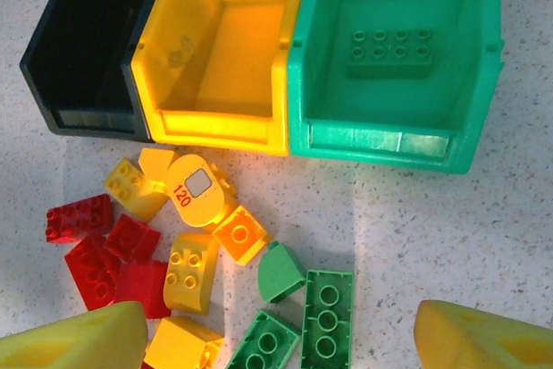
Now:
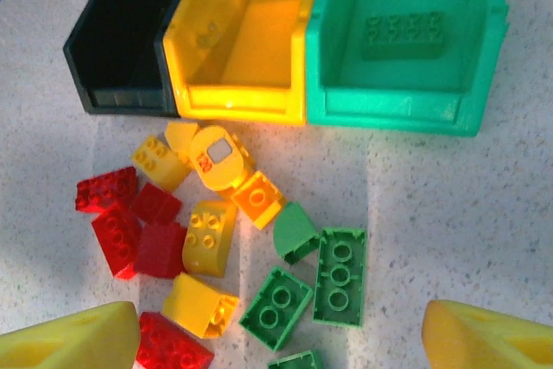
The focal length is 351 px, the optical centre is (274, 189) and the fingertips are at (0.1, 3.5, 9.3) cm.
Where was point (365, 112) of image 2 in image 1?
[352, 145]
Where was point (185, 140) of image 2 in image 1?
[161, 169]
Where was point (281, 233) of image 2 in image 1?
[266, 276]
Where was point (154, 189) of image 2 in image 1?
[130, 223]
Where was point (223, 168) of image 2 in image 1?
[203, 202]
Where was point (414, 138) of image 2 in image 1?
[401, 168]
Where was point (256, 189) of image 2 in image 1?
[239, 225]
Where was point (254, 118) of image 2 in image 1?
[233, 146]
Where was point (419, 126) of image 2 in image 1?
[408, 162]
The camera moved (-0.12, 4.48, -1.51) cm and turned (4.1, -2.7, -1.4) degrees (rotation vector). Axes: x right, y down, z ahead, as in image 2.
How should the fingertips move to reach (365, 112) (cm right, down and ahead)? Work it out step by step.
Match in image 1: (352, 145)
Lens distortion: small
Corrected for the turn = (352, 145) rotated by (-4.1, 2.7, 1.4) degrees = (370, 172)
Parallax in y = 172 - 112 = 60 px
Pixels from centre = 172 - 189 = -17 px
Depth = (focal length * move down - pixels from centre * move ahead) / parallax = (351 * 4.48 - (-17) * (-1.51)) / 60 = (1572.48 - 25.67) / 60 = 1546.81 / 60 = 25.8 cm
Right of the camera = (x - centre x) * depth / focal length = (365 - 274) * 25.8 / 351 = 6.7 cm
Down from the camera = (y - centre y) * depth / focal length = (112 - 189) * 25.8 / 351 = -5.7 cm
Offset = (right, down, depth) - fingertips = (6.7, -5.7, 25.8) - (0.1, 3.5, 9.3) = (6.6, -9.2, 16.5) cm
Would closing now pinch that exact spot? no
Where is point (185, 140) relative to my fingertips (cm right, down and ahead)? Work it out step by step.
Match in image 1: (161, 169)
Lens distortion: small
Corrected for the turn = (161, 169) rotated by (-4.1, 2.7, 1.4) degrees = (179, 192)
Parallax in y = 192 - 140 = 52 px
Pixels from centre = 192 - 189 = 3 px
Depth = (focal length * move down - pixels from centre * move ahead) / parallax = (351 * 4.48 - 3 * (-1.51)) / 52 = (1572.48 - (-4.53)) / 52 = 1577.01 / 52 = 30.3 cm
Right of the camera = (x - centre x) * depth / focal length = (185 - 274) * 30.3 / 351 = -7.7 cm
Down from the camera = (y - centre y) * depth / focal length = (140 - 189) * 30.3 / 351 = -4.2 cm
Offset = (right, down, depth) - fingertips = (-7.7, -4.2, 30.3) - (0.1, 3.5, 9.3) = (-7.8, -7.7, 21.0) cm
Would closing now pinch that exact spot? no
